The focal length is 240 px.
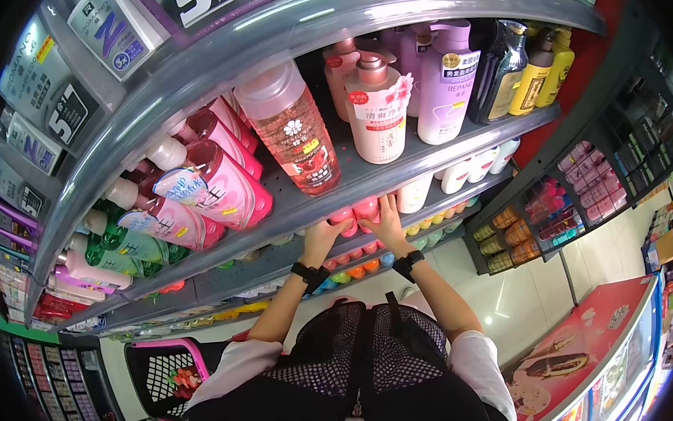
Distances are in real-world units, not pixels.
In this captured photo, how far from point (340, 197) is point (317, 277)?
20.3 centimetres

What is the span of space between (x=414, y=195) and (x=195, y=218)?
0.482 m

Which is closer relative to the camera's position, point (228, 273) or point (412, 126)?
point (412, 126)

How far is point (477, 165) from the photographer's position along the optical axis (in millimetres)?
560

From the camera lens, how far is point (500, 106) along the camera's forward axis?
0.308 m

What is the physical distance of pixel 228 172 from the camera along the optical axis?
256 millimetres

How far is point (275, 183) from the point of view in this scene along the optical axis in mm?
399

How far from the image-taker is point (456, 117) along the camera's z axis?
0.302m

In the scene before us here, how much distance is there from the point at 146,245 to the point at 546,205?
1.008m

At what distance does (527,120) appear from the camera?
1.119 feet

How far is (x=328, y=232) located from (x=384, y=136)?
25.9cm

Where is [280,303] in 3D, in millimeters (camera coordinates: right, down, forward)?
(-108, 178, 424)

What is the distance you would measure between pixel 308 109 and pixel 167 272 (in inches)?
17.25

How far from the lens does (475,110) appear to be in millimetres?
346

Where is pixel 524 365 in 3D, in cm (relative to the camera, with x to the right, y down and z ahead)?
(107.8, 89.2, 81.9)

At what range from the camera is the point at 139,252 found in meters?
0.287

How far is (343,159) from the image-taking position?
0.381 meters

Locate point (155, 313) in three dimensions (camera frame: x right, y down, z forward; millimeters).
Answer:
(-837, 469, 783)

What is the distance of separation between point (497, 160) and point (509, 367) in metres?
1.262
